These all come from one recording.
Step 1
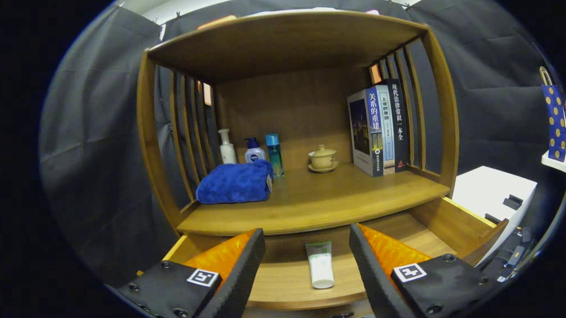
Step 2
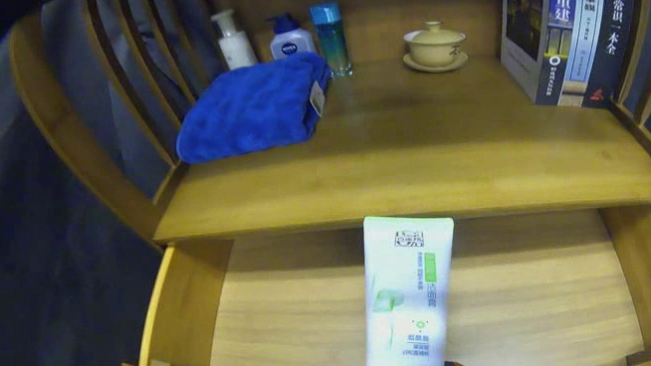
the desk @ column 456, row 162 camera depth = 29.1 cm.
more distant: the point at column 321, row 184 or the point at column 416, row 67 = The point at column 416, row 67.
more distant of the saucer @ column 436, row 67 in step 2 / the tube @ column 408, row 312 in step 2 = The saucer.
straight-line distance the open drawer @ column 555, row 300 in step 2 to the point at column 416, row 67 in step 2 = 40.2 cm.
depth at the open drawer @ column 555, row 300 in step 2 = 26.7 cm.
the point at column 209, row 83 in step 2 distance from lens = 46.0 cm.
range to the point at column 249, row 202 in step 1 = 40.2 cm.
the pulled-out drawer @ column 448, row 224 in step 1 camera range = 23.6 cm.
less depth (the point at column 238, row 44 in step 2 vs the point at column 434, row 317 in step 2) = The point at column 434, row 317 in step 2.
